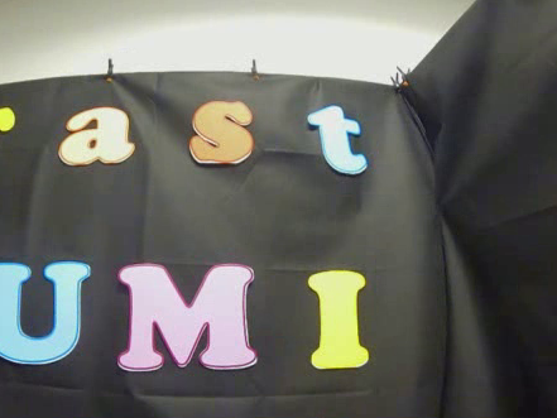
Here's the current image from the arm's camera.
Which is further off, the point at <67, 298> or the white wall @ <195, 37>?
white wall @ <195, 37>

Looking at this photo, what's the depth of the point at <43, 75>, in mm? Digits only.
1312

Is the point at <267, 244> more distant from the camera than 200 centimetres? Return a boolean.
False

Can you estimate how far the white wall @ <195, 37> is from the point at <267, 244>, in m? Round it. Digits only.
1.15

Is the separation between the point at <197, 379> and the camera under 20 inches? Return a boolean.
False

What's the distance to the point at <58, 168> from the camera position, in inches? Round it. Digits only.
43

